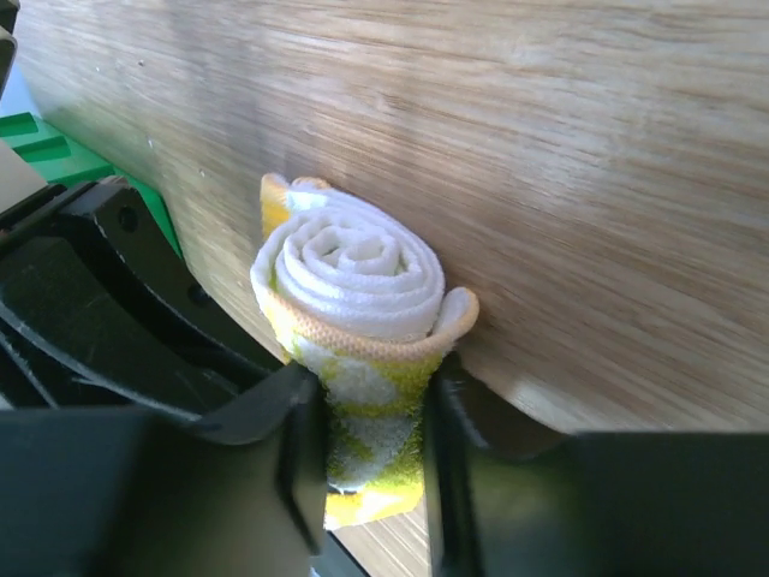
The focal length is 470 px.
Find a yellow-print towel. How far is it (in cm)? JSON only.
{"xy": [353, 299], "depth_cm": 10.5}
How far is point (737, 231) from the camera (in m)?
0.07
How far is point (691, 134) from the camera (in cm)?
7.4
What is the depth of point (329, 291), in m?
0.11
